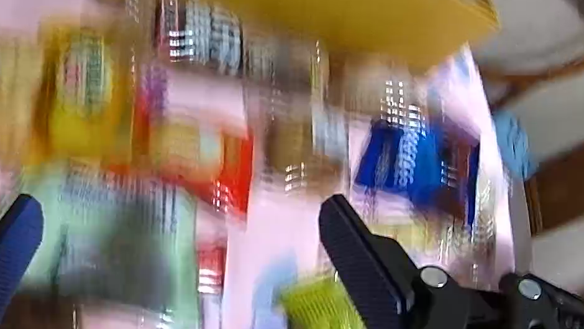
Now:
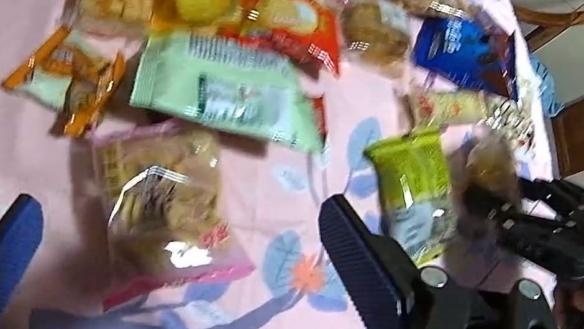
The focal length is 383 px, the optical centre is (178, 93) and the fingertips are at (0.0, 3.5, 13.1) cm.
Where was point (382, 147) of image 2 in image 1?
[297, 287]
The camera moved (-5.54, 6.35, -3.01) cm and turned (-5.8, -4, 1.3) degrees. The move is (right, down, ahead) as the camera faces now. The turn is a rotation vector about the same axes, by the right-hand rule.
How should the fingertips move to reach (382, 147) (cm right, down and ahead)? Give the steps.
Same point in image 1: (297, 287)
Lens distortion: too large to triangulate
Depth by eye ≈ 24.9 cm
Right of the camera ≈ 14.8 cm
Down from the camera ≈ 4.0 cm
From the fingertips = (right, down, depth) - fingertips = (14.8, 4.0, 24.9) - (0.0, 3.5, 13.1) = (14.8, 0.5, 11.8) cm
Is that point where the fingertips would close? no
